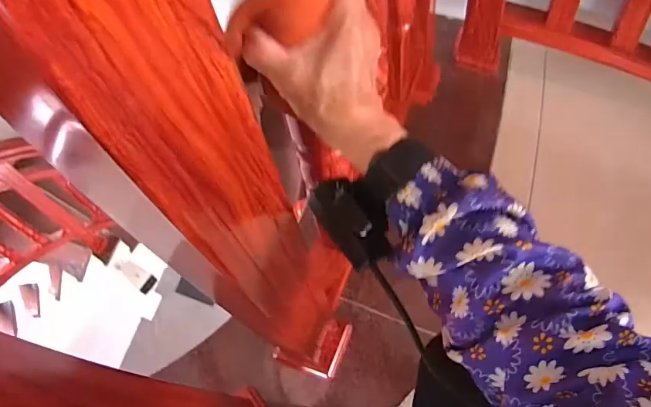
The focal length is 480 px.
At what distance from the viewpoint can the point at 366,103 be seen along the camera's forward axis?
317 millimetres

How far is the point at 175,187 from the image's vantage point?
179mm

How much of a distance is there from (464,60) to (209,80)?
2.822ft

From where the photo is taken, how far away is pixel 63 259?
2.00 metres

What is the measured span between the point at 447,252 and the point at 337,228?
3.19 inches

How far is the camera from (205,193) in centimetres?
20.7

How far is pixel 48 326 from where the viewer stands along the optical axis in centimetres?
169.1

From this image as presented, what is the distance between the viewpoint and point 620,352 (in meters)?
0.23

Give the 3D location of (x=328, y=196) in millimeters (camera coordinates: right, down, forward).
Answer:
(2, -5, 327)

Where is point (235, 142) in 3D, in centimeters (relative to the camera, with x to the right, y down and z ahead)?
(-4.2, -2.9, 22.1)

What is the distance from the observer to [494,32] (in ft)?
2.86

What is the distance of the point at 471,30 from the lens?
0.88m

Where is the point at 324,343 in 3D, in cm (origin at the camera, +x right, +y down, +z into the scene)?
(0.1, 21.5, 70.9)

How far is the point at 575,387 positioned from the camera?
21.2 cm

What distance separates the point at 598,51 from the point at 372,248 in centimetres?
76.1
